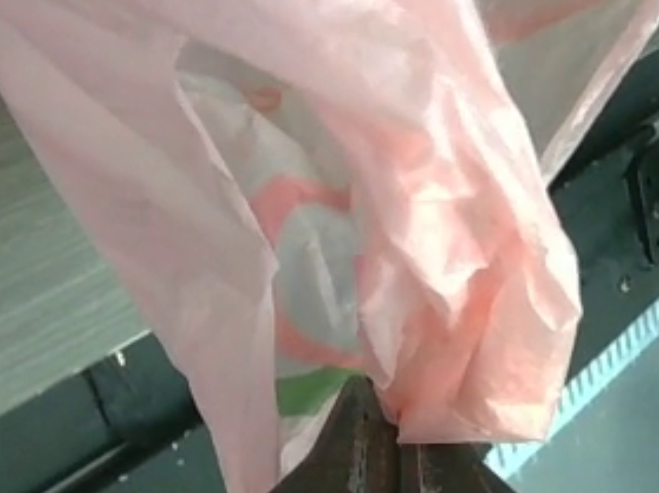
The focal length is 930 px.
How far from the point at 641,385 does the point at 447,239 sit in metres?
0.496

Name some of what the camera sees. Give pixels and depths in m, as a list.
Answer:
- bag (343,38): 0.118 m

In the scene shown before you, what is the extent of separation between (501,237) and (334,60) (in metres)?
0.031

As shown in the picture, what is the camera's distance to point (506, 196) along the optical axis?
0.380 feet

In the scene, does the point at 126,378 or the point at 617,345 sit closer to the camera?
the point at 126,378

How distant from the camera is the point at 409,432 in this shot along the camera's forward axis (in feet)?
0.376

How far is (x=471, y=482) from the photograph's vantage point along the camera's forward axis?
0.319ft

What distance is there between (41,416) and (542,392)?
241 millimetres

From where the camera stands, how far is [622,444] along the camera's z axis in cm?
55.7

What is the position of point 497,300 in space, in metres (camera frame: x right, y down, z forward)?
(0.021, 0.007, 0.116)

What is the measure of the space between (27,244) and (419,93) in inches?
8.66

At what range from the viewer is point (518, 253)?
11.6cm

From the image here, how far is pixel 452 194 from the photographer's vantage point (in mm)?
116

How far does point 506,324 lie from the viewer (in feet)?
0.382

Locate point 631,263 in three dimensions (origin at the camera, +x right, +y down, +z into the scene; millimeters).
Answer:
(182, 10, 543)

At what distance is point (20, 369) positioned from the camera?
0.307 meters

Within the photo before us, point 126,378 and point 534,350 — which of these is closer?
point 534,350
